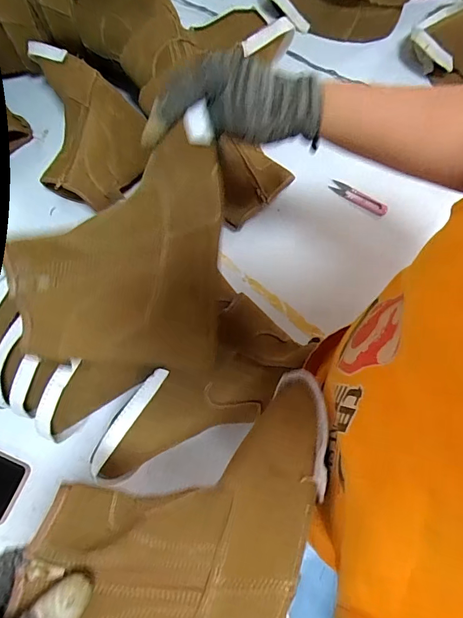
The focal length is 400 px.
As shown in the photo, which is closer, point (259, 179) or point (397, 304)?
point (397, 304)

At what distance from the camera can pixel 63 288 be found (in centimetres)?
30.9

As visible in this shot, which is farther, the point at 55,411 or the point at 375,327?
the point at 55,411

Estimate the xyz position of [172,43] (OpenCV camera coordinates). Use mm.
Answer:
(-85, -382, 575)

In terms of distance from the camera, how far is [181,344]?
1.088ft

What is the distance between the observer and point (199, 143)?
34.5 cm

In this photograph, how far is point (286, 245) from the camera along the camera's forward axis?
649 mm

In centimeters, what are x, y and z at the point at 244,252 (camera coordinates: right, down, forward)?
(2.0, -9.1, 64.1)

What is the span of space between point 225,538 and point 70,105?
24.80 inches

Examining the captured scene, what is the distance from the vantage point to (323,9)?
0.747 metres

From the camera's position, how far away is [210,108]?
34.1 centimetres

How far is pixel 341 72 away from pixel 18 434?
2.657ft

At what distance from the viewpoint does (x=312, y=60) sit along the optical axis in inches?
29.33

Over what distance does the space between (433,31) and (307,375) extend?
689 mm

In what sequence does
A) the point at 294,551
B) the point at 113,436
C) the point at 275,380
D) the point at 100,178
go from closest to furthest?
the point at 294,551 → the point at 113,436 → the point at 275,380 → the point at 100,178

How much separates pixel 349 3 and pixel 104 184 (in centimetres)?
55.3

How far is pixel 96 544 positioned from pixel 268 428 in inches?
6.11

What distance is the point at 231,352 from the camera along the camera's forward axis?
1.583ft

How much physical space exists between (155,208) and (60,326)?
12.5 cm

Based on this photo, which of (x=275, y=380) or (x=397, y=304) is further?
(x=275, y=380)

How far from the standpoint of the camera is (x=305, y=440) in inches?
12.81

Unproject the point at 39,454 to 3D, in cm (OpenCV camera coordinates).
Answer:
(-26.5, 20.1, 55.1)

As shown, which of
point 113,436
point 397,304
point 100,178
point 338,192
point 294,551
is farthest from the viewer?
point 338,192
